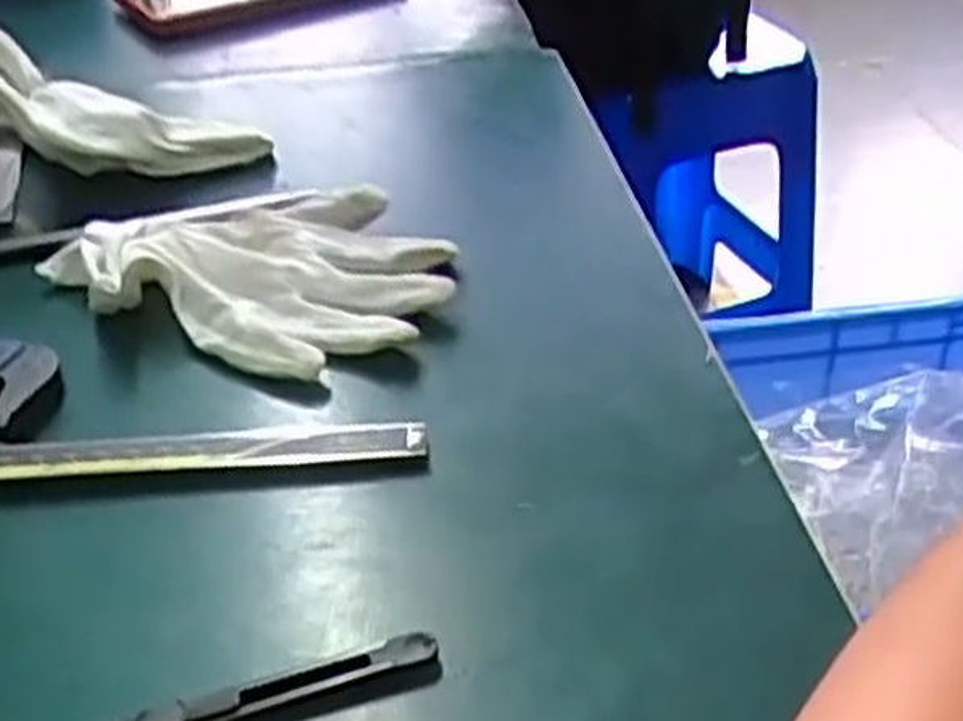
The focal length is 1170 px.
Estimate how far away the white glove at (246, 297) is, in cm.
46.7
